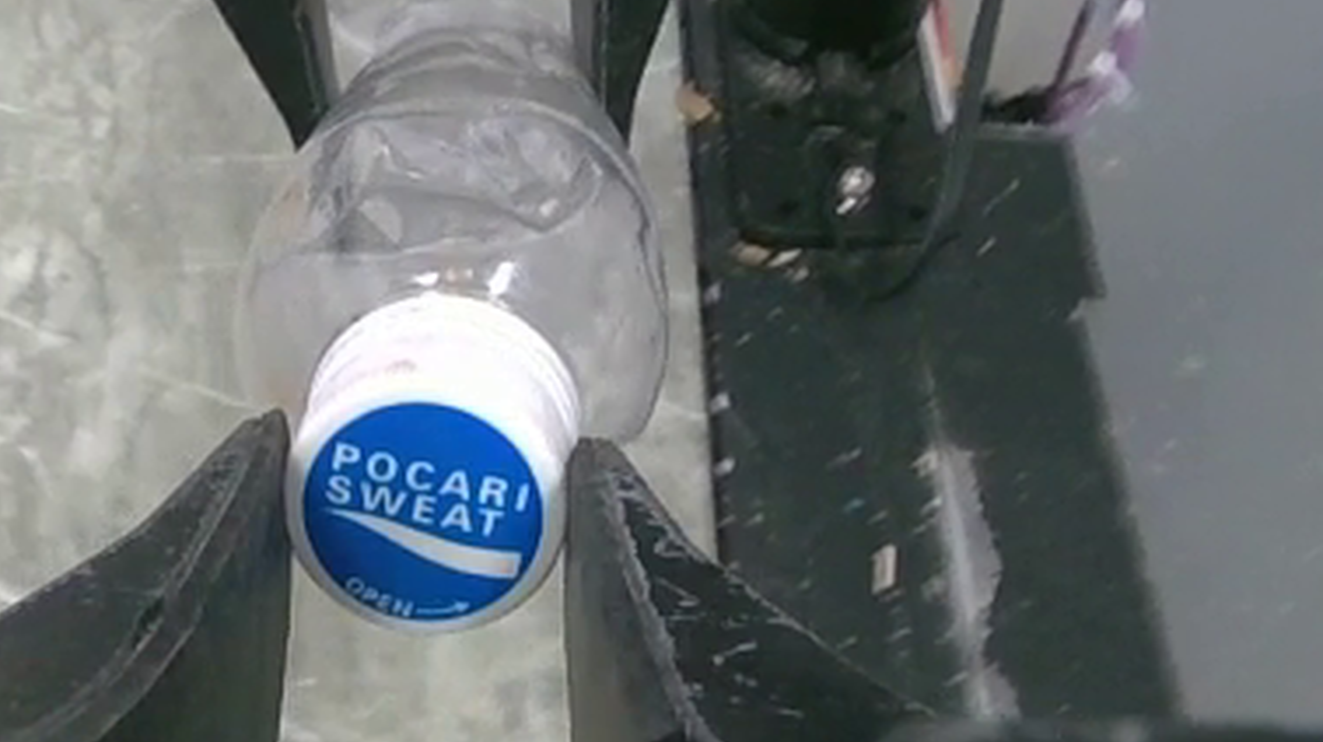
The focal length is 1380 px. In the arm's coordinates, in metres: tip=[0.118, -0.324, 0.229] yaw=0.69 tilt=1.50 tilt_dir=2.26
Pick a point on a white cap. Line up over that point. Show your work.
White cap: at (435, 442)
Where the gripper would land: (441, 465)
Gap right in the picture ≈ 0.000 m
Gap up in the picture ≈ -0.005 m
Picture right, in the arm's axes = (cos(yaw), sin(yaw)) = (cos(0.69), sin(0.69)) = (0.771, 0.637)
Picture up, in the arm's axes = (-sin(yaw), cos(yaw)) = (-0.637, 0.771)
Move = gap right × picture right + gap up × picture up = 0.000 × (0.771, 0.637) + (-0.005) × (-0.637, 0.771) = (0.003, -0.004) m
New position = tip + move = (0.118, -0.324) + (0.003, -0.004) = (0.121, -0.328) m
Distance to move = √(0.003² + (-0.004)²) = 0.005 m
Lined up already (within 0.02 m)? 0.005 < 0.02, so yes
